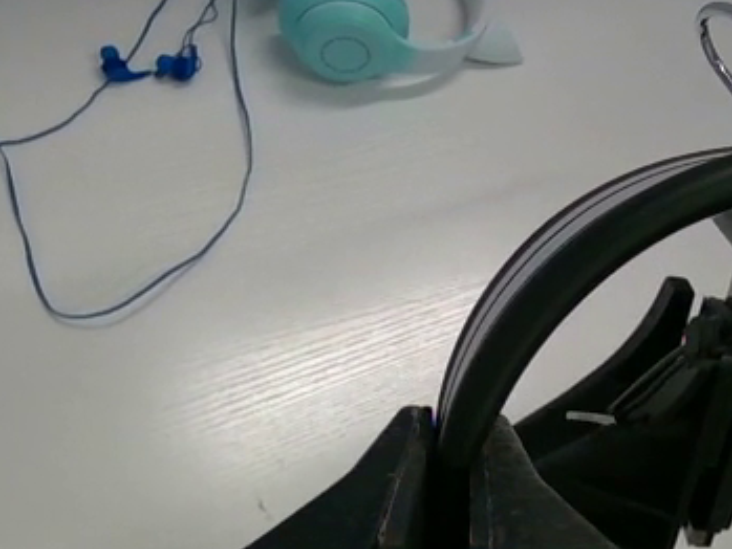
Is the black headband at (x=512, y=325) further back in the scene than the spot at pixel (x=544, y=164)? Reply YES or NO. NO.
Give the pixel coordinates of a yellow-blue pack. There isn't a yellow-blue pack in this view.
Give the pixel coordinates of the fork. There isn't a fork in this view.
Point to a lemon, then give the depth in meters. There isn't a lemon in this view.
